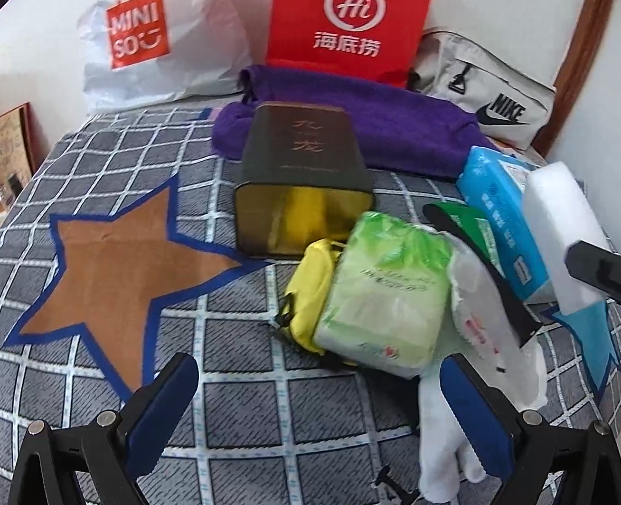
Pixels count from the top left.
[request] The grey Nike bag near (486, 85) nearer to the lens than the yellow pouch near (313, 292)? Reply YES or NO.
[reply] NO.
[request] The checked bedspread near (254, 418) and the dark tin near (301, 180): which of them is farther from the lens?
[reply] dark tin
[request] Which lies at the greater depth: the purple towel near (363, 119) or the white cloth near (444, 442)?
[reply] purple towel
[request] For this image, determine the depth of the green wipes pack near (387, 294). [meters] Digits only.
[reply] 0.128
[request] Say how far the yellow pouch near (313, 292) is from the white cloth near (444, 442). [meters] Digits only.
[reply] 0.097
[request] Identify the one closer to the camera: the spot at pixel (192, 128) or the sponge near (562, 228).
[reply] sponge near (562, 228)
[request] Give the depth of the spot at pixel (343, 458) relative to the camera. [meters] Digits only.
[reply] 0.117
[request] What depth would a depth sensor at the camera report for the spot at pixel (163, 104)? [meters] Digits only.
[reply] 0.328
